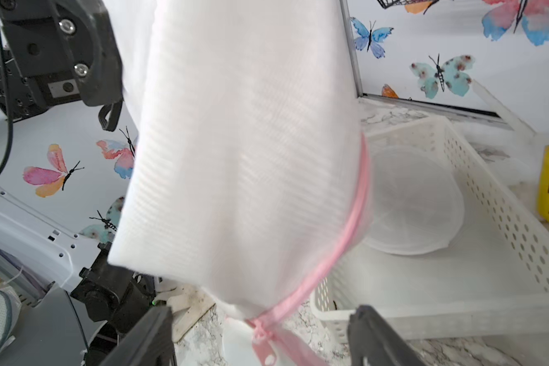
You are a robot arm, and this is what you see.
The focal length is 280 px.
The white plastic basket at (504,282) lies to the gripper's right.
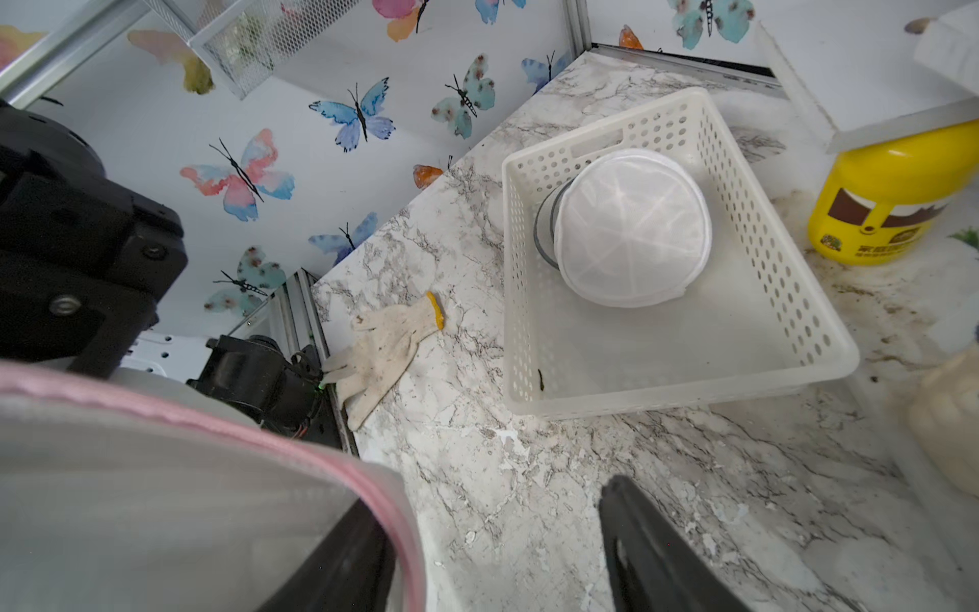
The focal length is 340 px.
The yellow jar lies to the gripper's right.
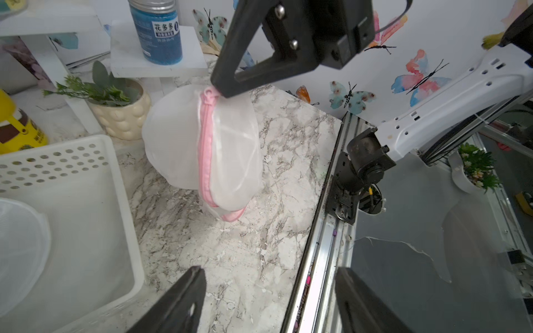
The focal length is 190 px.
The blue jar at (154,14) lies to the gripper's left.
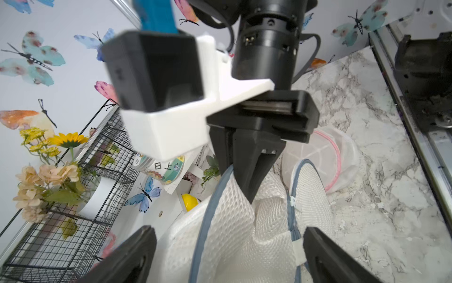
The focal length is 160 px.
The small plant at (209,173) lies to the gripper's left.
